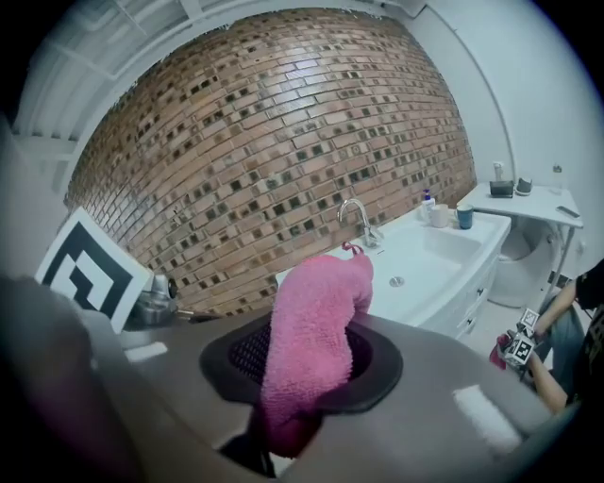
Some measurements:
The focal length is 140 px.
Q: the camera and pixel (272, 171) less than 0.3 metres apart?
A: no
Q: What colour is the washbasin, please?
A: White
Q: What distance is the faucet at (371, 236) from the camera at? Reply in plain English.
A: Estimated at 0.631 metres.
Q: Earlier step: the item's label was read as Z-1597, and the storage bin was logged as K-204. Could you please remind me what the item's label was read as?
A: Z-1597
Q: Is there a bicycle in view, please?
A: No, there isn't.
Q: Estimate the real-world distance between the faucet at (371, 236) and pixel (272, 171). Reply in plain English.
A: ~0.538 metres
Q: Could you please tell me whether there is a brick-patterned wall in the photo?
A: Yes, there is.
